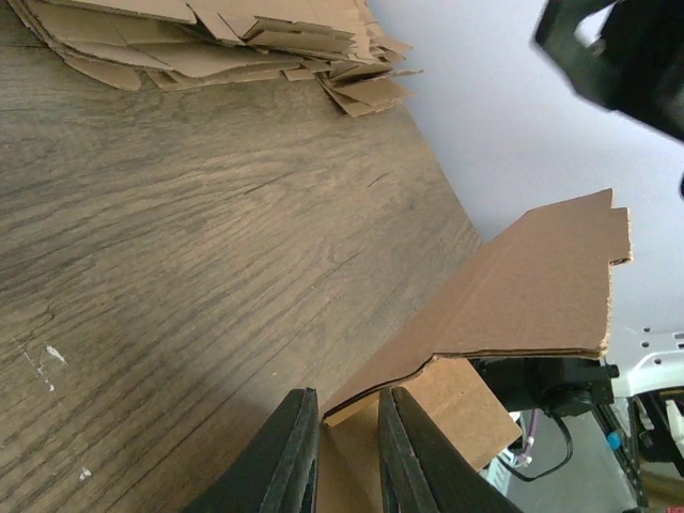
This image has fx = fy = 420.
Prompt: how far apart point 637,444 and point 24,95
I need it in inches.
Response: 49.1 inches.

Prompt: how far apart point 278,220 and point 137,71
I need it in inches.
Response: 6.4 inches.

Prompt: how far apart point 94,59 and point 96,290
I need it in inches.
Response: 6.2 inches.

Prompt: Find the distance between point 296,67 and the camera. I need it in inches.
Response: 18.9 inches.

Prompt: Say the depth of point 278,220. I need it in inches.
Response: 14.9 inches.

